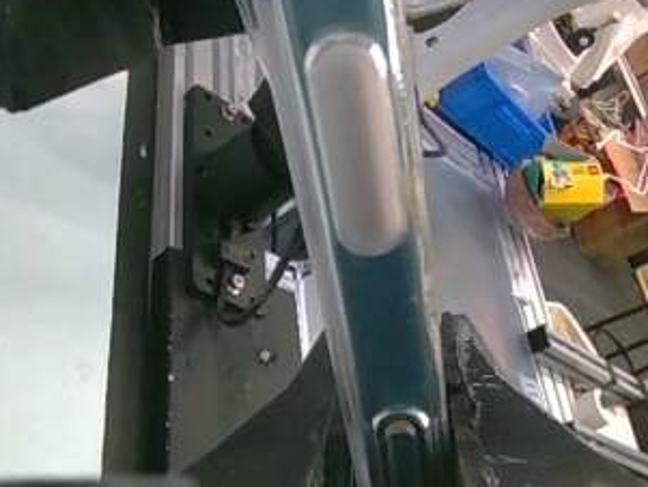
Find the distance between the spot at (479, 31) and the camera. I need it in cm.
52.6 centimetres
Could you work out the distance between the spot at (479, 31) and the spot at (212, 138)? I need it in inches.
9.7 inches
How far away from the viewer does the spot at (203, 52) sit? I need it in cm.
74.6 centimetres
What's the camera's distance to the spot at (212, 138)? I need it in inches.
26.7 inches
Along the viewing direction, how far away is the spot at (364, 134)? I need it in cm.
7.0 centimetres
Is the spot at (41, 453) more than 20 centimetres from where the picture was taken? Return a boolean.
true
